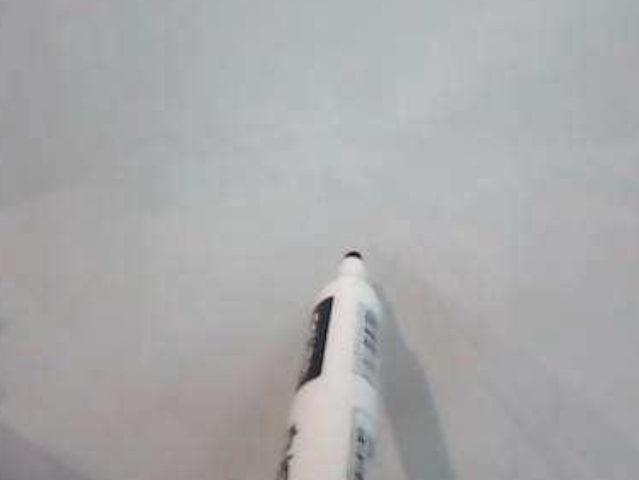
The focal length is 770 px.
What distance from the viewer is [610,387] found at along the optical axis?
7.14 inches

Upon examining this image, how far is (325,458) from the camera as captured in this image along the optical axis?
11.6 cm

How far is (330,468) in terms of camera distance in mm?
114

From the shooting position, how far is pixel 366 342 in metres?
0.149

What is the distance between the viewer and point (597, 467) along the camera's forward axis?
0.190 m
